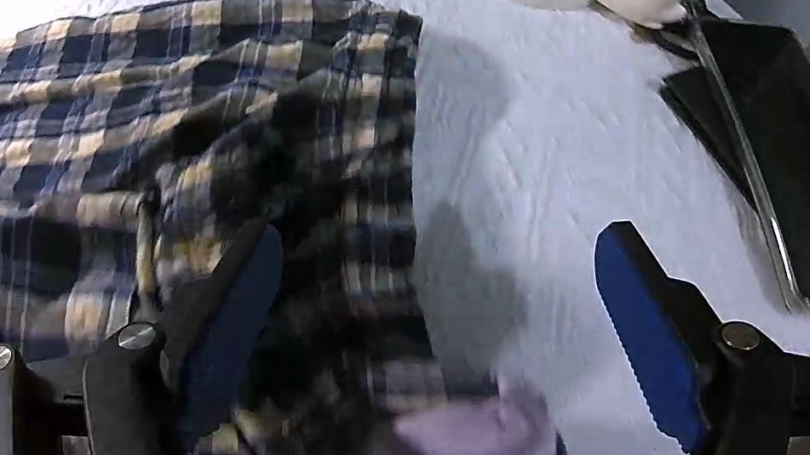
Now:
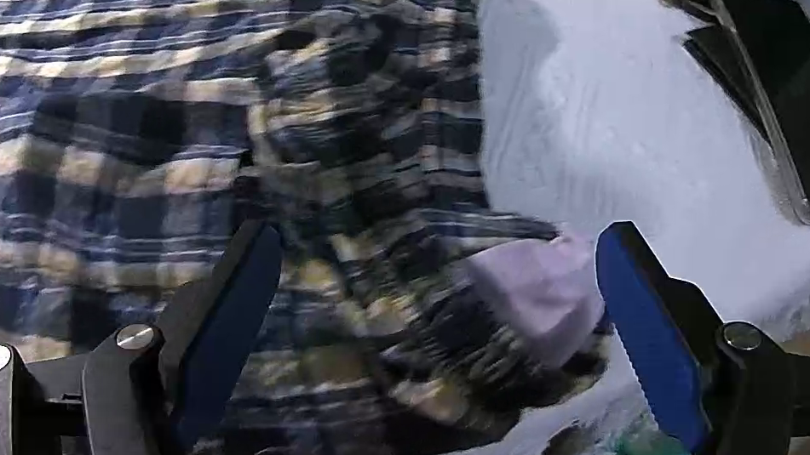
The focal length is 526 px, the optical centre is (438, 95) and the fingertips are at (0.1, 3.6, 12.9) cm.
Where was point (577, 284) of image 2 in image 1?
out of view
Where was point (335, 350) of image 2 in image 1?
out of view
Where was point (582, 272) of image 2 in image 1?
[520, 441]
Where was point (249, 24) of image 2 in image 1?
[153, 104]
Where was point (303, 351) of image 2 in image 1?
out of view
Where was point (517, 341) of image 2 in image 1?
out of view
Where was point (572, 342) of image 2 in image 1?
out of view
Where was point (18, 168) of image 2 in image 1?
out of view
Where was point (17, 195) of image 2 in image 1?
out of view
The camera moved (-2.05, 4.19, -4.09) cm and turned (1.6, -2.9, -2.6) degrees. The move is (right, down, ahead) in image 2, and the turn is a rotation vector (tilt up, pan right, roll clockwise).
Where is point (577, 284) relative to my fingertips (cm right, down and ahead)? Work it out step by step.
Same point in image 1: out of view, so can't triangulate
Estimated depth ≈ 15.4 cm
Right of the camera ≈ 4.4 cm
Down from the camera ≈ 5.9 cm
Offset = (right, down, depth) − fingertips = (4.4, 5.9, 15.4) − (0.1, 3.6, 12.9) = (4.3, 2.3, 2.5) cm
Would the fingertips close on that exact spot? no
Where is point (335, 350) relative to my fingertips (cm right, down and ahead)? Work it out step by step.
Same point in image 1: out of view, so can't triangulate
Estimated depth ≈ 13.7 cm
Right of the camera ≈ -3.0 cm
Down from the camera ≈ 7.4 cm
Offset = (right, down, depth) − fingertips = (-3.0, 7.4, 13.7) − (0.1, 3.6, 12.9) = (-3.1, 3.8, 0.8) cm
Would the fingertips close on that exact spot? no
